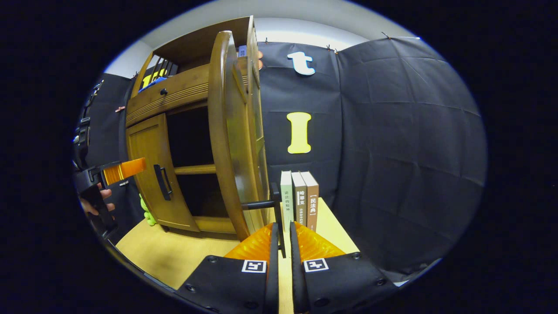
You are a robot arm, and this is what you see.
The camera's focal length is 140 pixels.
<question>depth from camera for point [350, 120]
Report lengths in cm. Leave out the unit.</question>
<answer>92.8</answer>
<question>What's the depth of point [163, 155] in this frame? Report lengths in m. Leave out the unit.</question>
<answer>0.345</answer>
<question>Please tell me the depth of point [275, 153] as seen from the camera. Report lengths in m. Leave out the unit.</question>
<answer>0.986</answer>
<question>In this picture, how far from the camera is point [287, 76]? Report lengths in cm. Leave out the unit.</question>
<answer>84.9</answer>
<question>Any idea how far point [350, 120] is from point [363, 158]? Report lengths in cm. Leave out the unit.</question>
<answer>34.2</answer>
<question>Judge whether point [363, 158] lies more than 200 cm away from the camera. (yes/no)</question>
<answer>no</answer>
